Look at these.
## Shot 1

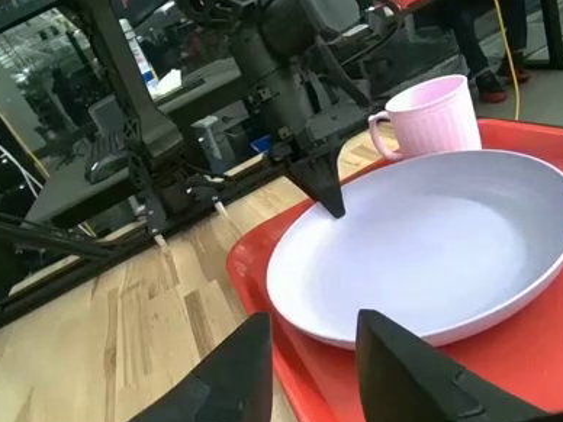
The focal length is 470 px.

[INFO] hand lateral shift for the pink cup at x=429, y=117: Right 6.2 in
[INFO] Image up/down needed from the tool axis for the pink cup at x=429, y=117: Up
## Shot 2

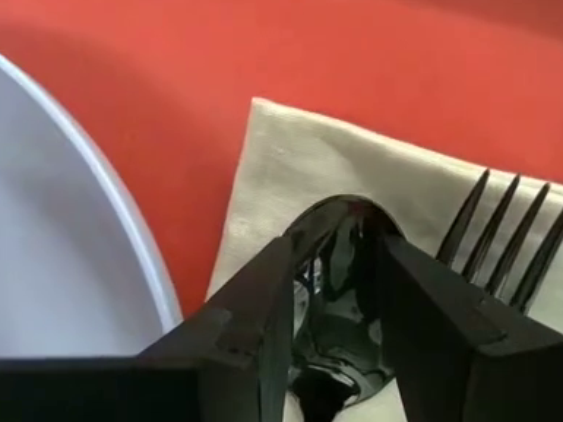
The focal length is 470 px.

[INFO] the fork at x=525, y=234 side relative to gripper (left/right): Right
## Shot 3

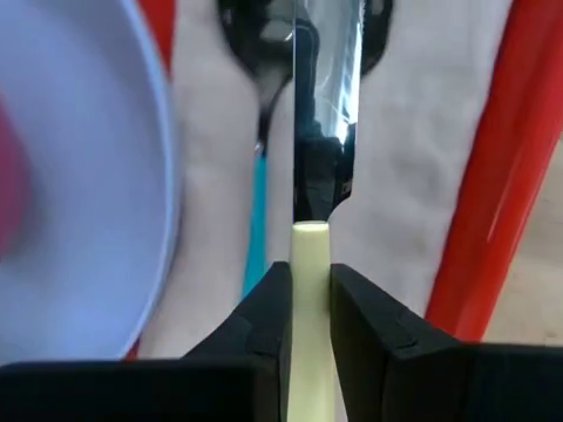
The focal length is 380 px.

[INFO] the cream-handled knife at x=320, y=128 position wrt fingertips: Right 0.2 in; up 1.6 in; forward 0.4 in
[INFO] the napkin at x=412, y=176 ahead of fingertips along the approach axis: 1.6 in
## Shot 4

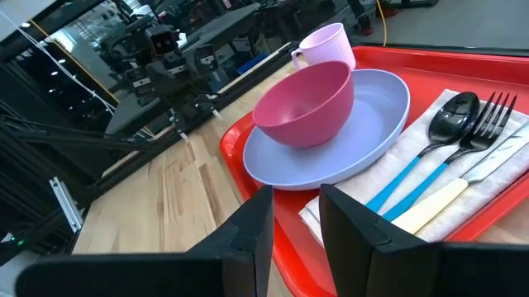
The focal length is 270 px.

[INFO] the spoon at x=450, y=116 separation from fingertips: 10.3 in
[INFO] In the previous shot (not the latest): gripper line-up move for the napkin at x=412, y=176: Right 1.7 in; up 0.7 in
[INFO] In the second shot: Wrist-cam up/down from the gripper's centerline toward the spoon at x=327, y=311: Down
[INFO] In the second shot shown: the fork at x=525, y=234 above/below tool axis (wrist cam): Up 0.1 in
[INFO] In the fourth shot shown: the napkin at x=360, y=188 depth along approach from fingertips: 6.6 in
